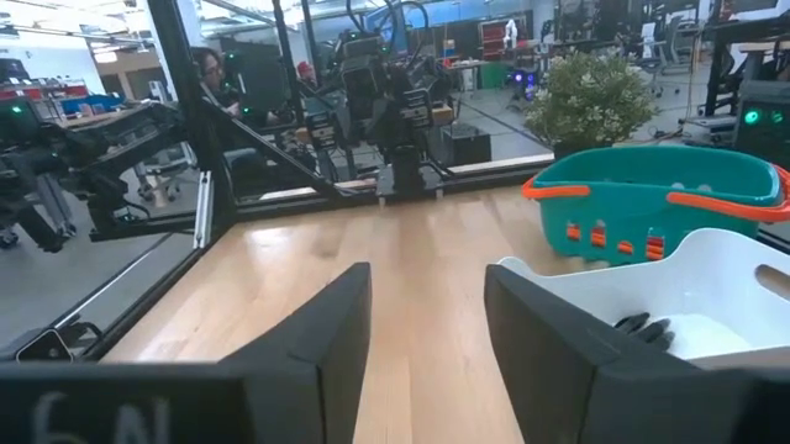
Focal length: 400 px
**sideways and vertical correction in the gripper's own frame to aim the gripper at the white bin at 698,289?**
9.3 inches right; 4.3 inches down

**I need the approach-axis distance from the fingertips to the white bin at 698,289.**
7.4 inches

